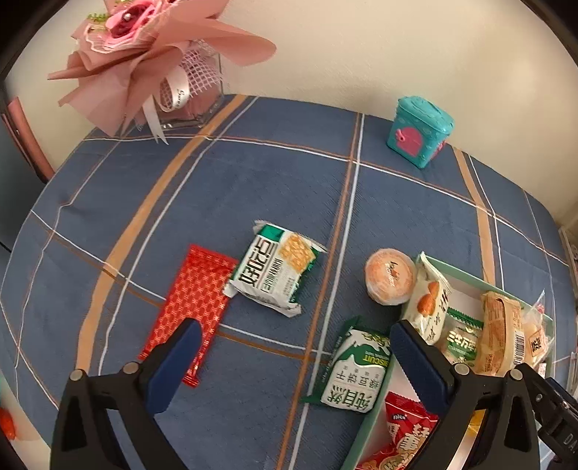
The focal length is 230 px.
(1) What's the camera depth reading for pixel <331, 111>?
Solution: 356 millimeters
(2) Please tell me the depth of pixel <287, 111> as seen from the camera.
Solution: 348 millimeters
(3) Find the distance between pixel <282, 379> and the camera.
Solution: 153 millimeters
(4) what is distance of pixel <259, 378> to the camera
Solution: 153 millimeters
